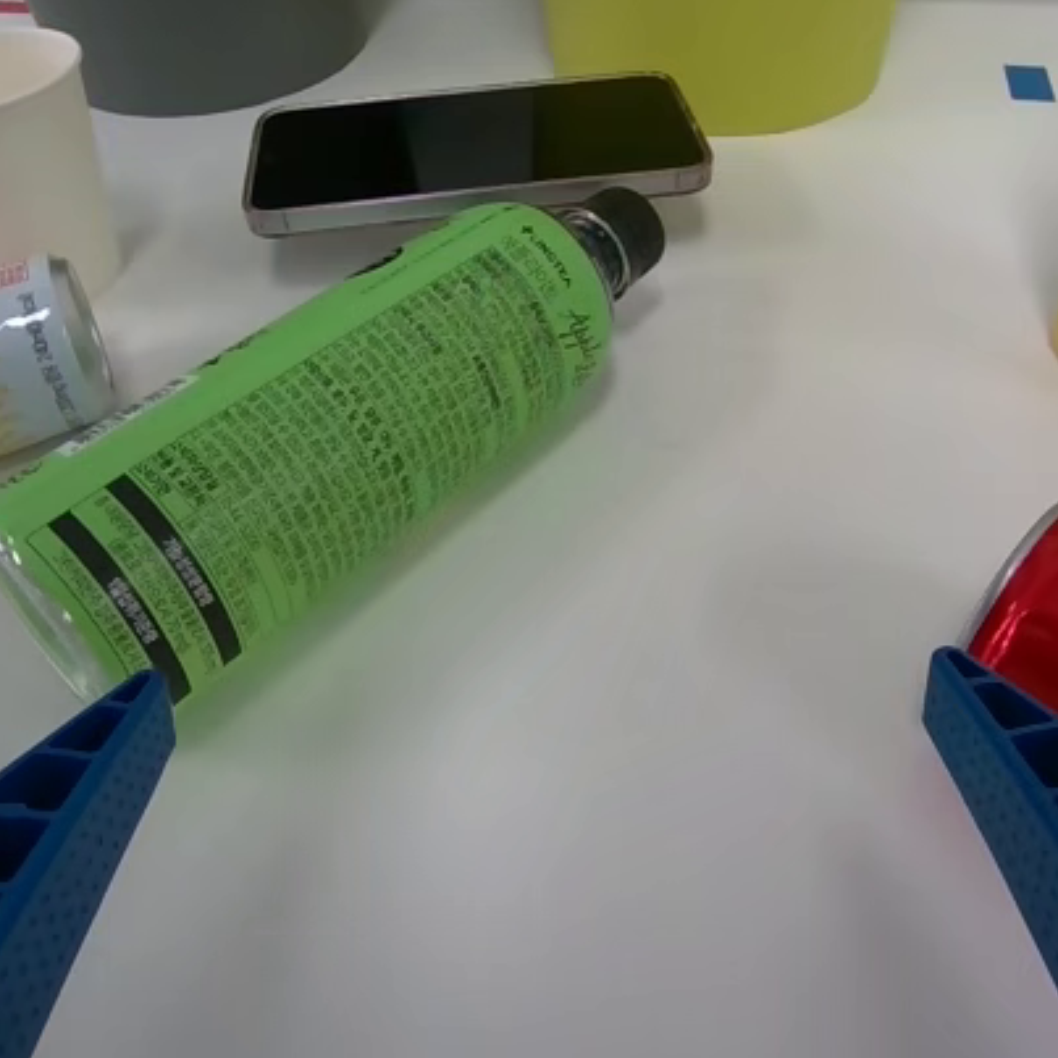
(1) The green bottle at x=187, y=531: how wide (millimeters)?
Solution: The true width of the green bottle at x=187, y=531 is 59 mm.
